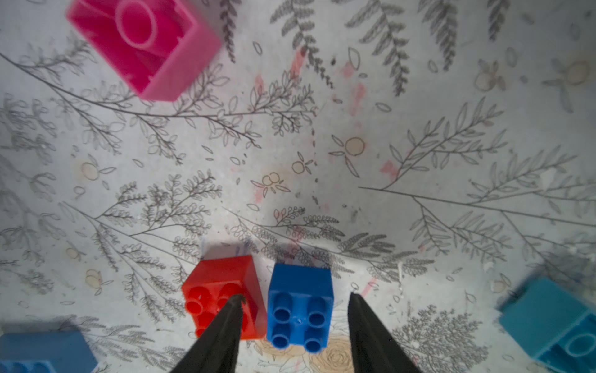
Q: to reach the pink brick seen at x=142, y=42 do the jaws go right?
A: no
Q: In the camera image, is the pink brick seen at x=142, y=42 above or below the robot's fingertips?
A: above
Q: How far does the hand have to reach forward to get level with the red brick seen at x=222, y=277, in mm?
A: roughly 11 mm
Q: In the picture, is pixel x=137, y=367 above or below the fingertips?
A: below
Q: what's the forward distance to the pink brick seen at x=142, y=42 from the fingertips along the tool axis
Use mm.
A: roughly 21 mm
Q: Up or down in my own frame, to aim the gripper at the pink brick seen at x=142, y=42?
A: up
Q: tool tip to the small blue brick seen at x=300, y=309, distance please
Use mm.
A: roughly 8 mm
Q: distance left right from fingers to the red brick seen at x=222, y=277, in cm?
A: 3.7 cm left
